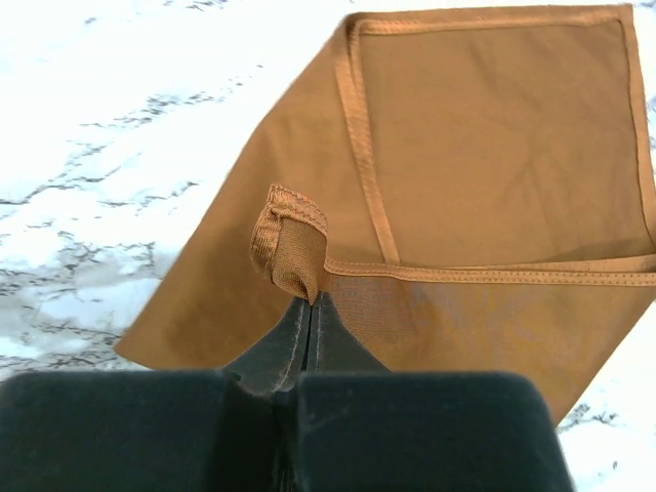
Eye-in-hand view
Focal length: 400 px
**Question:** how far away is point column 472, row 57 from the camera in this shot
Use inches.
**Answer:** 9.4 inches.

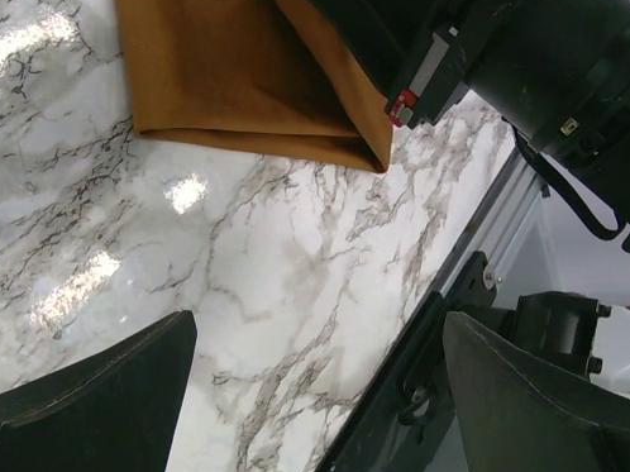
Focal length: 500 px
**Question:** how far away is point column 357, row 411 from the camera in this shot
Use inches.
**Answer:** 16.3 inches.

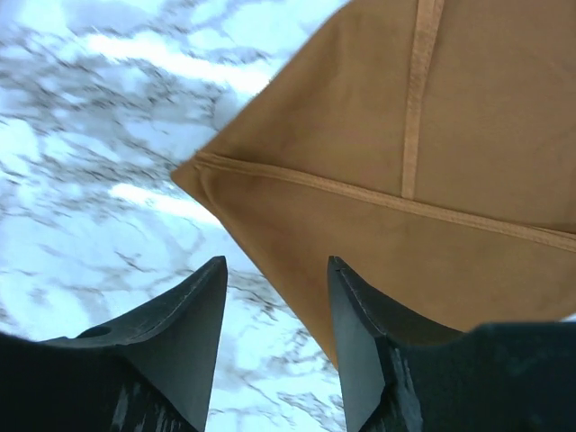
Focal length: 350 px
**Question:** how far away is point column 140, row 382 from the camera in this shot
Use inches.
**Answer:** 2.5 inches.

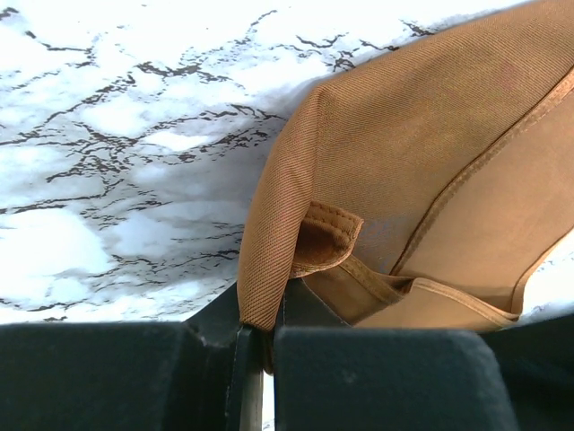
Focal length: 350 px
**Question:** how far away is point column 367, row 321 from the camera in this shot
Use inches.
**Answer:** 7.9 inches.

